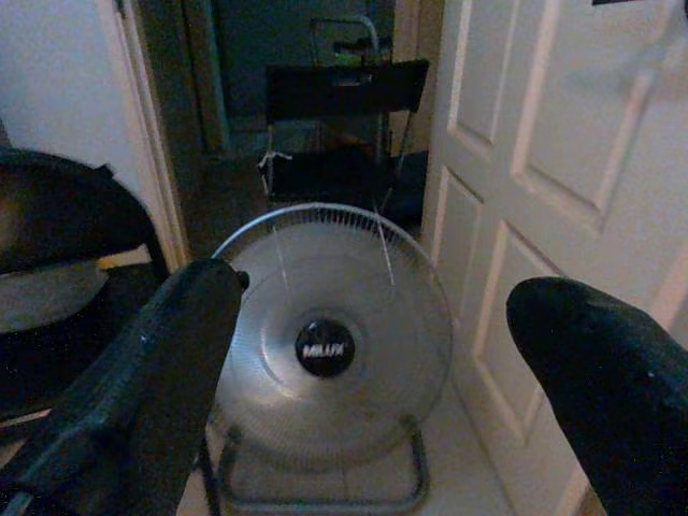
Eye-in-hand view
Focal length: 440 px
Is it pixel column 499, row 424 or pixel column 158, row 178 that's farther from the camera? pixel column 158, row 178
From where this photo was taken, how far away is pixel column 562, row 87? (in inches) Number only. 22.1
Where along the depth axis is pixel column 109, row 68, counting from the camera? (in inches) Number only. 36.6
What depth would a depth sensor at the camera report for pixel column 555, row 146? (in inches) Number only. 23.2
How far back from the lens is pixel column 115, row 288? (in inches) Number only. 30.3
